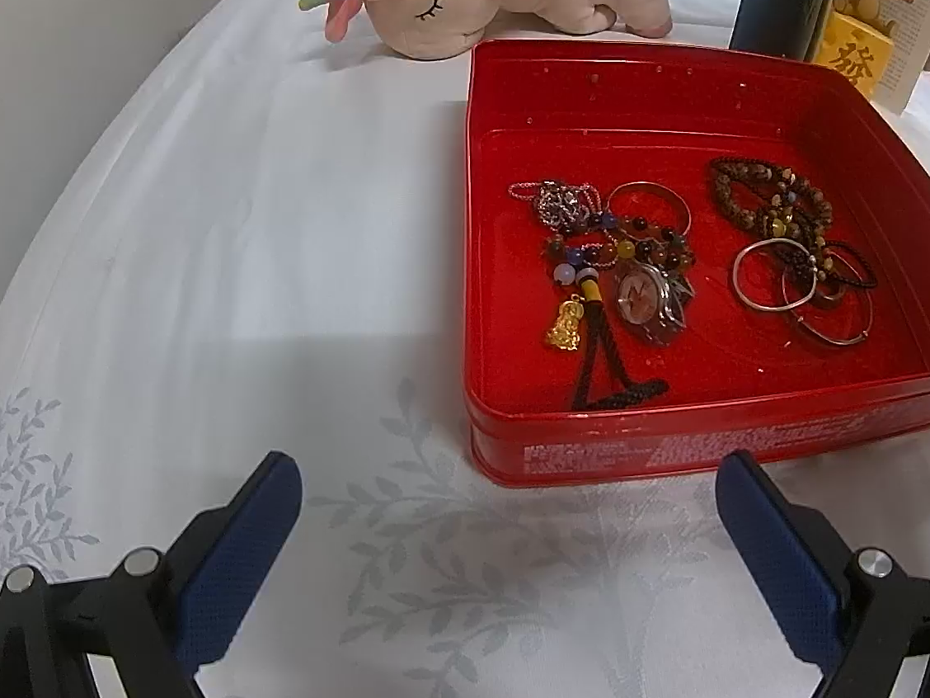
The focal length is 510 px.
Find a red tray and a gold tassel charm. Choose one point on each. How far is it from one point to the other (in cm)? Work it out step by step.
Red tray: pixel (595, 113), depth ≈ 30.1 cm
Gold tassel charm: pixel (563, 332), depth ≈ 22.2 cm
Offset in the image plane ≈ 14.0 cm
Depth offset = 30.1 - 22.2 = 7.9 cm
Distance = sqrt(offset in the image plane^2 + depth offset^2) = sqrt(14.0^2 + 7.9^2) = 16.1 cm
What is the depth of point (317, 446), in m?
0.196
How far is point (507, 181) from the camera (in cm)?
28.5
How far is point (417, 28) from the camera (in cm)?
33.7
